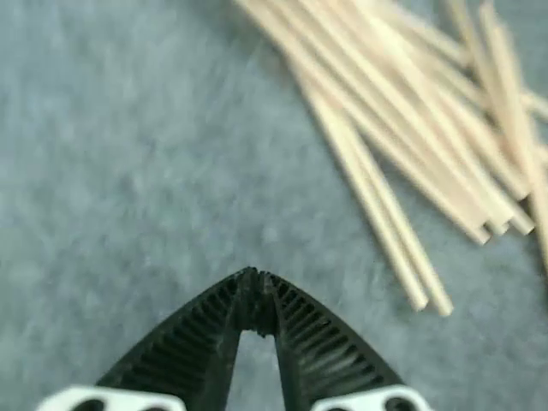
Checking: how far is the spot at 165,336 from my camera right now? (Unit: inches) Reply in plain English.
As far as I can tell, the spot at 165,336 is 3.7 inches from the camera.
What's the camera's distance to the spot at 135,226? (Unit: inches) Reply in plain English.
Measured from the camera, the spot at 135,226 is 6.1 inches away.
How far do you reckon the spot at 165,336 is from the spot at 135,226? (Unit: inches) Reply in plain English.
The spot at 135,226 lies at a distance from the spot at 165,336 of about 2.8 inches.
